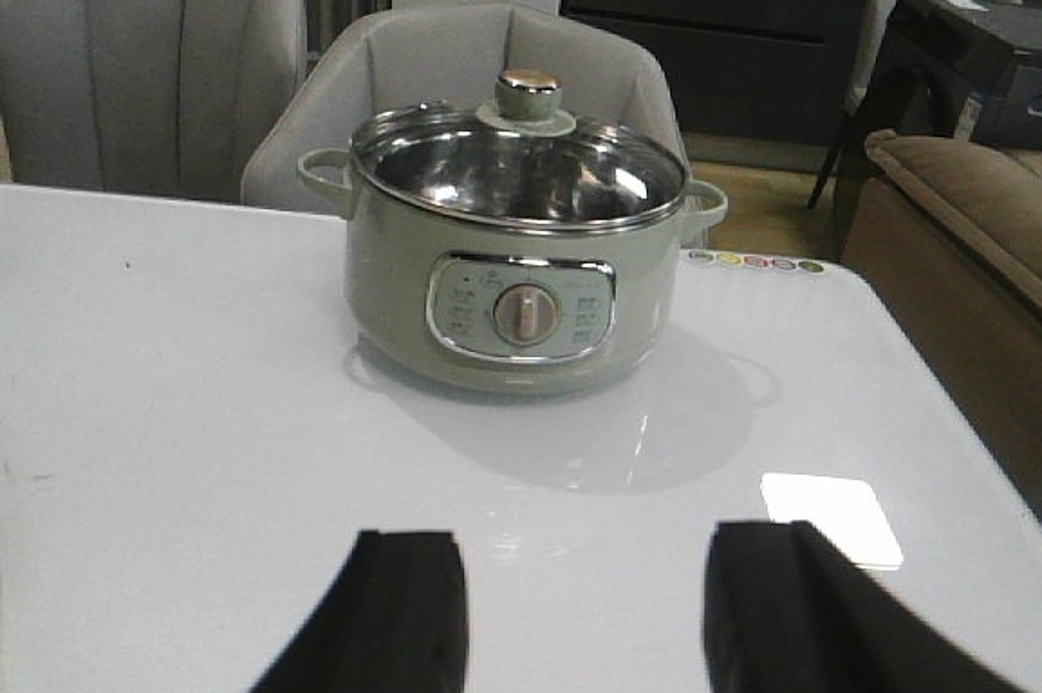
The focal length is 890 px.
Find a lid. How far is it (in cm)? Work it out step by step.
Location: (515, 163)
Opposite edges: (367, 122), (685, 181)
Size in the image = √((685 − 367)² + (181 − 122)²) = 323 px
Actual size ≈ 22.9 cm
Depth = focal length × actual size / size in the image = 890 × 22.9 / 323 = 63.1 cm
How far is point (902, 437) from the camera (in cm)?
65.0
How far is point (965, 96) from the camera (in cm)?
177.1
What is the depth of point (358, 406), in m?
0.598
